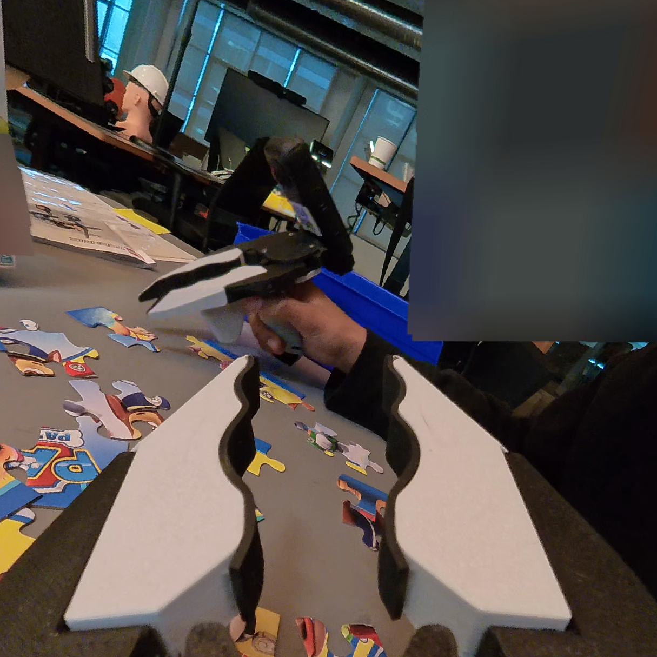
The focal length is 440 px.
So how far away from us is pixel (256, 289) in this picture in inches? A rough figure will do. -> 14
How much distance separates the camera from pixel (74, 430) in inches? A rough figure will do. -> 9
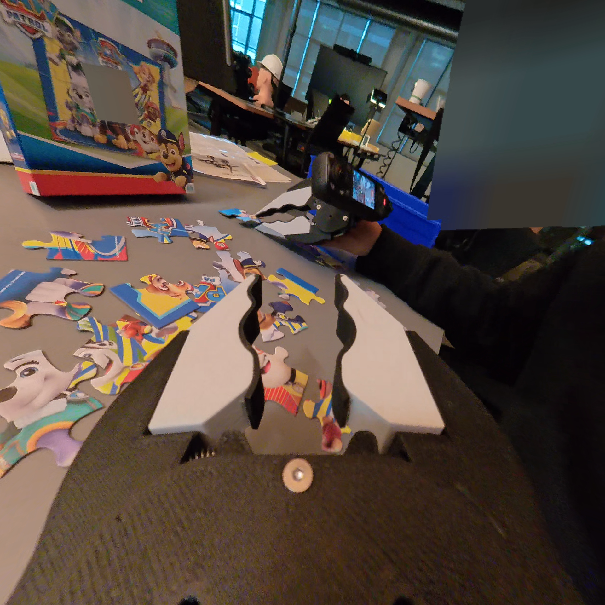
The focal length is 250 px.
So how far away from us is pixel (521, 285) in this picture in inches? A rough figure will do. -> 13
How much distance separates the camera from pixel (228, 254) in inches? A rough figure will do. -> 13
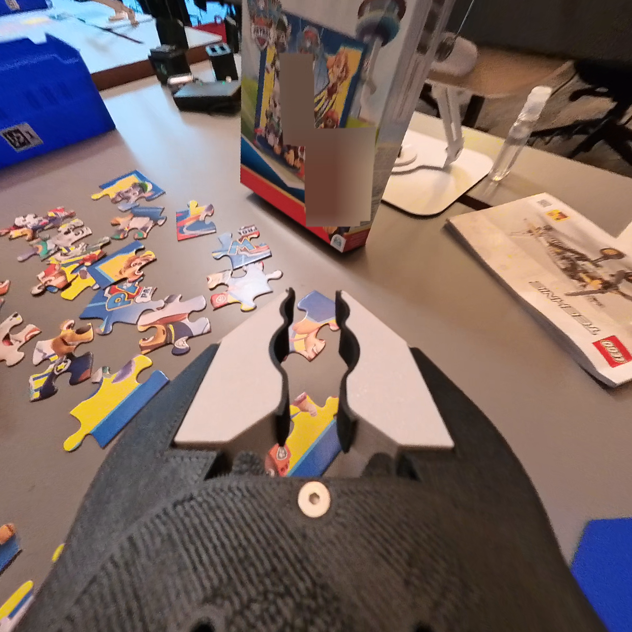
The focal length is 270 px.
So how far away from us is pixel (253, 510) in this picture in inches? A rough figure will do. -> 2
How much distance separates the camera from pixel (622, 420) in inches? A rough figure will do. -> 7
